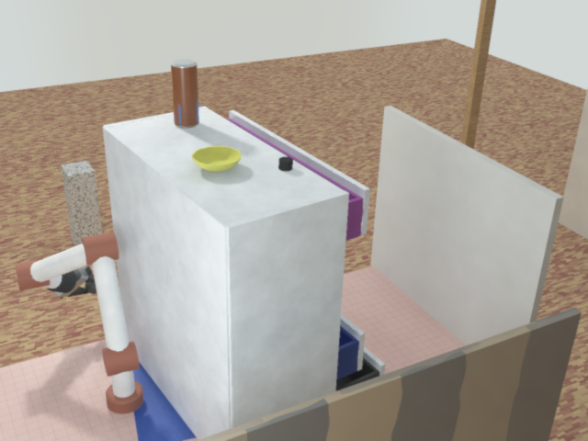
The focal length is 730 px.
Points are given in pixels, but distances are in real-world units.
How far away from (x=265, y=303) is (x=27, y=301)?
86.50 inches

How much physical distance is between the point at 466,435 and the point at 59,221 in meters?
2.832

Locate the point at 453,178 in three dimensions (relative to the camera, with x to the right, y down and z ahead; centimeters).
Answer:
(37.5, -9.8, 170.6)

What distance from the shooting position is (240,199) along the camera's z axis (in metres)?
1.221

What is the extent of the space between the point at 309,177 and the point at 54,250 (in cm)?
252.3

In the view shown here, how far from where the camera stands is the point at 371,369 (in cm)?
157.0

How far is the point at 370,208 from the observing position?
400.6 cm

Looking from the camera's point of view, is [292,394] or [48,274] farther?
[48,274]

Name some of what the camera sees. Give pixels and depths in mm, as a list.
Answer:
- bowl [216,158]: 1359 mm

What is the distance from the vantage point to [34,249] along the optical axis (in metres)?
3.523

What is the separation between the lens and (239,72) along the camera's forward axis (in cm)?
621.3

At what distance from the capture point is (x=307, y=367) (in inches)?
54.34

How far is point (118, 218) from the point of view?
1564mm

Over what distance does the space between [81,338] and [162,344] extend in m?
1.515

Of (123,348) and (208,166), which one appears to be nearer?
(208,166)

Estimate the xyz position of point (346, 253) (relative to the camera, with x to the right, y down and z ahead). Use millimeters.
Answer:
(260, 160, 3568)

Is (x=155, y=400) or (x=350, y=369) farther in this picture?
(x=155, y=400)

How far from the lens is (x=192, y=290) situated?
4.313 ft
